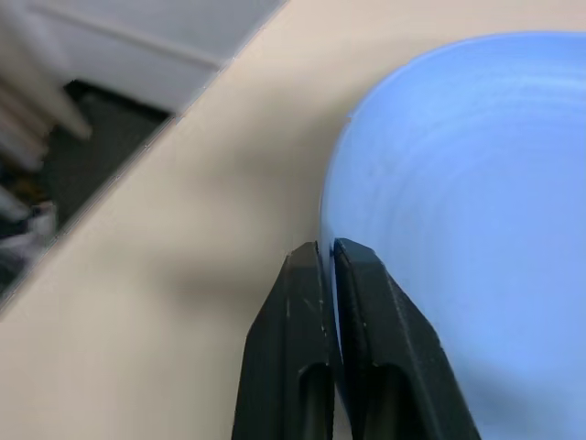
> From the camera, how far is the point at (466,310)?
About 114 mm from the camera.
> Estimate how far the point at (178,128) lies from the point at (411,104) in the physical scene.
I'd say 114 mm.
> What's the camera depth reading for the point at (411,104)?
144 mm from the camera.
> closest to cam between the point at (178,128) and the point at (458,394)?
I'd say the point at (458,394).
> How far back from the lens is the point at (432,76)?
It's about 147 mm away.
> Estimate how far from the lens the point at (348,403) is.
69 mm.
> How far does the camera sit from the point at (367,291)?
Around 72 mm.
